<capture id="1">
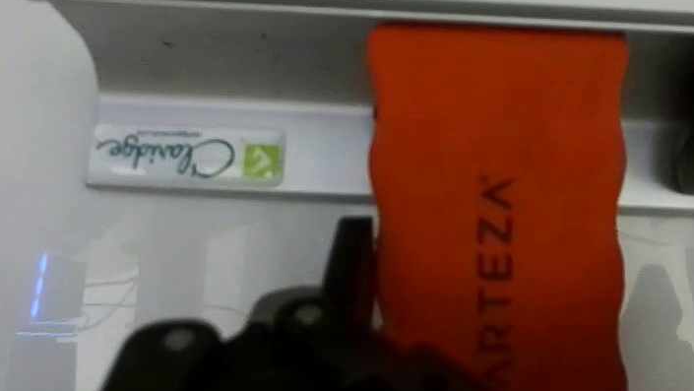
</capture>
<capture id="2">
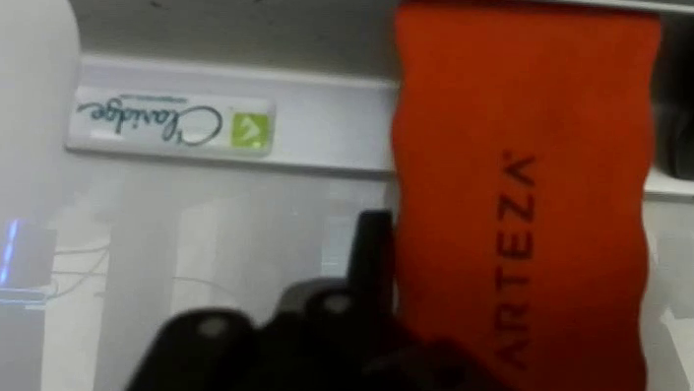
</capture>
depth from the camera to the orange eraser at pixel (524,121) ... 151 millimeters.
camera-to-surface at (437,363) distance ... 96 millimeters.
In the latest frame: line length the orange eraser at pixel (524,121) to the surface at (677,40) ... 40 millimeters.
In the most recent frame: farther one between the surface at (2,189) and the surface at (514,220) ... The surface at (2,189).
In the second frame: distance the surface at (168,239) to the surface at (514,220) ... 94 millimeters.
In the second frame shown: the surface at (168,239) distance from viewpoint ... 198 millimeters.
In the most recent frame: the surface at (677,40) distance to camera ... 153 millimeters.
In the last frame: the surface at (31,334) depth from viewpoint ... 196 millimeters.
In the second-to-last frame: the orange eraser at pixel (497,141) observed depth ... 148 millimeters.
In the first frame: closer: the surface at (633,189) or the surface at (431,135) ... The surface at (431,135).
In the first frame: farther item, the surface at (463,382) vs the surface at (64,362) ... The surface at (64,362).
